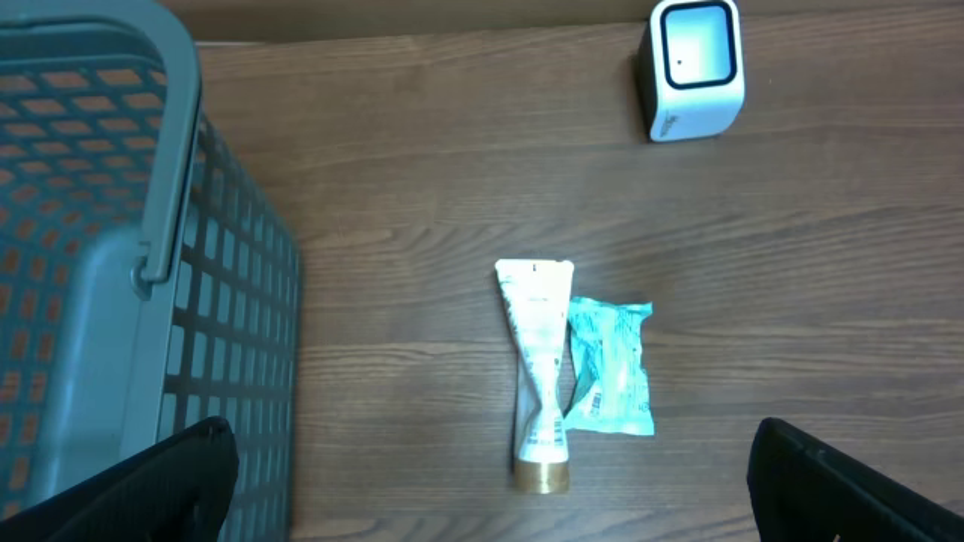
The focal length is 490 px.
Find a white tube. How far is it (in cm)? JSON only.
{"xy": [533, 279], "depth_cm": 47.2}
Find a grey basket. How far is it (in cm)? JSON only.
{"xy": [152, 277], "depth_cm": 22.6}
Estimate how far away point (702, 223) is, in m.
0.514
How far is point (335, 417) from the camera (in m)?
0.478
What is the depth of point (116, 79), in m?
0.328
